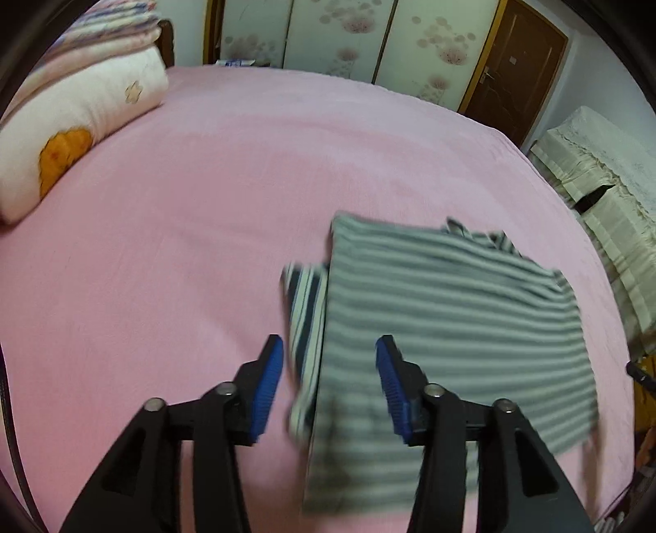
Prompt: Straight-line distance, the pink fleece bedspread near (205,205) to the grey-and-white striped knit garment near (443,328)? No need to be exact. Spell it out.
Response: thirty centimetres

Prompt: Straight-line distance, point (401,405) to point (347,330)? No need to be exact. Spell it out.
Response: thirteen centimetres

Prompt: Straight-line distance, point (340,153) to point (248,305)? No need to be exact. Spell it out.
Response: thirty-two centimetres

